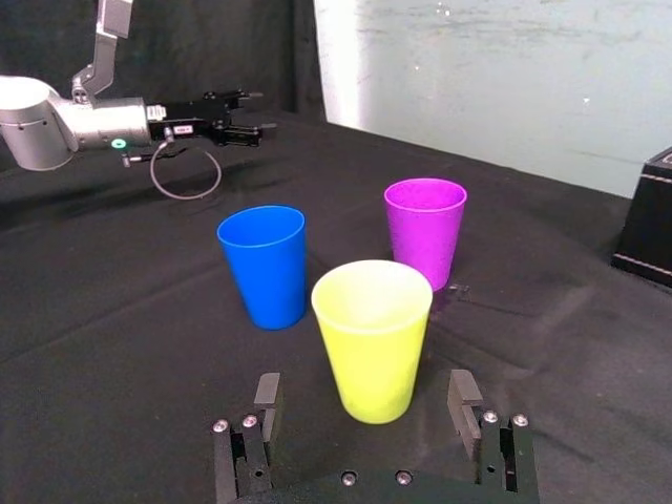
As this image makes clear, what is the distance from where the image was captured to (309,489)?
0.387ft

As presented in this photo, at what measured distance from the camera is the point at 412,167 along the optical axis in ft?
1.976

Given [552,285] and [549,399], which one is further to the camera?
[552,285]

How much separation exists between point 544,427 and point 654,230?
0.200m

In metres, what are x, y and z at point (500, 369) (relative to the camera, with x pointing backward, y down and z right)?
(-0.273, 0.073, 0.106)

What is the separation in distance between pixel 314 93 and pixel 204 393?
97.7 cm

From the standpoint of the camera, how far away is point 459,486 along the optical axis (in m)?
0.118

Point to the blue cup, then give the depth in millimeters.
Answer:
(265, 264), 279 millimeters

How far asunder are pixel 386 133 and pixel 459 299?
87.4cm

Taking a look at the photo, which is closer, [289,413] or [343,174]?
[289,413]

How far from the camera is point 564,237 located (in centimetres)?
40.7

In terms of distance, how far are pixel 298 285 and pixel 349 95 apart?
1002 mm

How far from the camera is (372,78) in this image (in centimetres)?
109.1

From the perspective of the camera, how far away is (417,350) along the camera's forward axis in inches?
8.64

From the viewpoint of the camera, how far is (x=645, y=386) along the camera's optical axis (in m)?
0.252

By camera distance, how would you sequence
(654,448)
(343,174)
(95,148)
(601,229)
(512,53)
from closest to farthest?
(654,448)
(601,229)
(95,148)
(343,174)
(512,53)

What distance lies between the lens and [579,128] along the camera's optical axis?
73.0 centimetres

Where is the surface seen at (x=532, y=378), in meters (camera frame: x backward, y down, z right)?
(-0.264, 0.077, 0.124)

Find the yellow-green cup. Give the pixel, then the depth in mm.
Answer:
[373, 340], 196 mm
